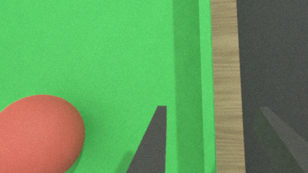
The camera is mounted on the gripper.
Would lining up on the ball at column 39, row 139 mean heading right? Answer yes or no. No.
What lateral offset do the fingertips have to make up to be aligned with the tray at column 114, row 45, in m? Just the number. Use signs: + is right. -0.062
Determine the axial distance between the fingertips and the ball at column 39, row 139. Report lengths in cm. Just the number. 1.2
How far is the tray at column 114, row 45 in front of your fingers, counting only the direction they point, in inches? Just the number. 2.9
